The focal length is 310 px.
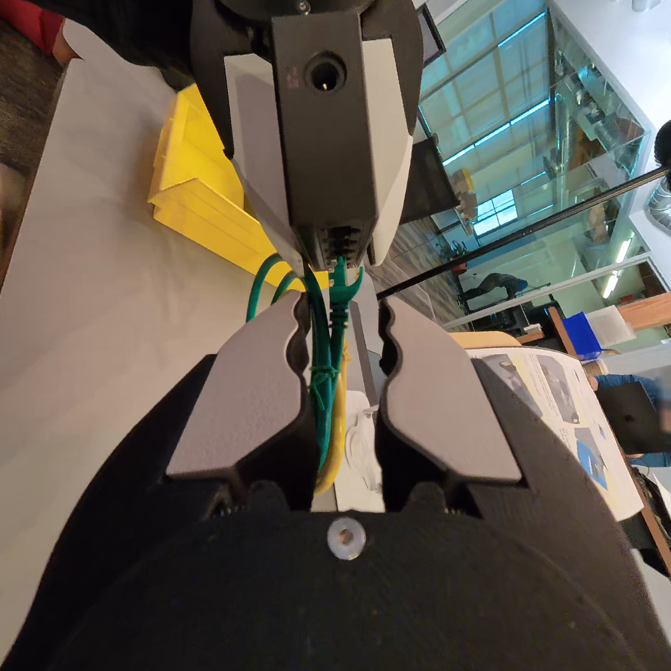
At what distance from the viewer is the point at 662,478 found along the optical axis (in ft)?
10.796

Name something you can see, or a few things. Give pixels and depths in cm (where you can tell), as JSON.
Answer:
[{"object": "switch", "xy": [326, 151], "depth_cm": 7.9}, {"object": "printed sheet", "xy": [557, 414], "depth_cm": 53.0}, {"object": "green plug", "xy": [341, 288], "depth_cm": 13.0}, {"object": "yellow cord", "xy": [338, 434]}]

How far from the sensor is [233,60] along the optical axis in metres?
0.125

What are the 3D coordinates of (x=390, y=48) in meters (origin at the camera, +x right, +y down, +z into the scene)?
(0.023, -0.120, 0.125)

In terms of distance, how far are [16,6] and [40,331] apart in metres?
1.400

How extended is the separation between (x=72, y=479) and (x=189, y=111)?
0.483 metres

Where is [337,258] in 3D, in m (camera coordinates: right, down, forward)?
(0.001, -0.032, 0.127)

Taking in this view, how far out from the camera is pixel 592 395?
63.5 cm

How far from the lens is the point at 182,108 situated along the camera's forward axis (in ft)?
1.391

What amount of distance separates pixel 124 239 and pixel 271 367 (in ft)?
1.206

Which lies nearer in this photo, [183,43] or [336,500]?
[183,43]

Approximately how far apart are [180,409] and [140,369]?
0.300 m

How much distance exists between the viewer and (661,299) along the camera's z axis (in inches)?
84.24

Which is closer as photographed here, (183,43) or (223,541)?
(223,541)

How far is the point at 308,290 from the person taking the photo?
5.49 inches

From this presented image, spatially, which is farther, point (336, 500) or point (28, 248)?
point (336, 500)

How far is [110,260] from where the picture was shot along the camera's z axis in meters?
0.337

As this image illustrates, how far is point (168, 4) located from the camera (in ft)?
0.591
